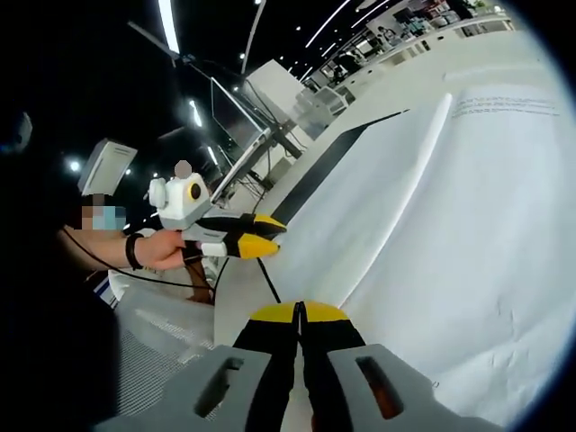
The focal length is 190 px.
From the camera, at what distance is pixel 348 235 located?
14.7cm

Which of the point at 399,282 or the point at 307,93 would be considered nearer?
the point at 399,282

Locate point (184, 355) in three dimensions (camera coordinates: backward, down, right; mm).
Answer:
(-186, 194, -158)

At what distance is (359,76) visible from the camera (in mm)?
1935

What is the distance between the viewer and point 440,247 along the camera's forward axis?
0.247 feet

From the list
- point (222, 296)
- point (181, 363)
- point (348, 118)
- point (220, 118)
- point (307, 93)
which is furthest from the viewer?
point (307, 93)

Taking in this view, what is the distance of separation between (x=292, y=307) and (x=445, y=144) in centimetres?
16.8

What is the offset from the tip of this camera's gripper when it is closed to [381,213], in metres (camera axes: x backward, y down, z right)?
(-0.006, -0.066, 0.060)

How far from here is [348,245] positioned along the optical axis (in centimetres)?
13.8

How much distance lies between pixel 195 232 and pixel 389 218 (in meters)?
0.224

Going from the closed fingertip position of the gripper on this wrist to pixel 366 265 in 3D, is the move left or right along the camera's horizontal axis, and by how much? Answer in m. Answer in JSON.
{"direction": "right", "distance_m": 0.041}

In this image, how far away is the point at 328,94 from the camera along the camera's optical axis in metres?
2.615

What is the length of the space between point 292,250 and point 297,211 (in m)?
0.095

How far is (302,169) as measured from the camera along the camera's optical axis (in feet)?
1.433

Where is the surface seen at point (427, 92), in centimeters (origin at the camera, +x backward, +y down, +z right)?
(-21.1, -22.0, 22.7)

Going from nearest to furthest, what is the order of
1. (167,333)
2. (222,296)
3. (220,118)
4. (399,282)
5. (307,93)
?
(399,282) < (167,333) < (222,296) < (220,118) < (307,93)

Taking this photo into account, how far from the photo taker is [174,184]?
0.691 feet

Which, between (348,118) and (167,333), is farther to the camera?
(348,118)

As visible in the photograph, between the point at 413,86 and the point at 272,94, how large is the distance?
14.242 ft

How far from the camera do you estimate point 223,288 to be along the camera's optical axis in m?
0.311

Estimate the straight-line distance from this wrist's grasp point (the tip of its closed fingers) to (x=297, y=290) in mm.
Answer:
23

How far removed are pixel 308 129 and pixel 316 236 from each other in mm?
4185

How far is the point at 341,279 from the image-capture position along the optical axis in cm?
11.9

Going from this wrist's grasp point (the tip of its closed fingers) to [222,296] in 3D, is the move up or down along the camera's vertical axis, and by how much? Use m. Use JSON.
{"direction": "down", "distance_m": 0.069}

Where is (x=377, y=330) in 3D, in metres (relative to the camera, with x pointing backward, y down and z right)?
(-0.074, 0.054, 0.040)

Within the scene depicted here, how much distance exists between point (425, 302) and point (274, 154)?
2.033 m
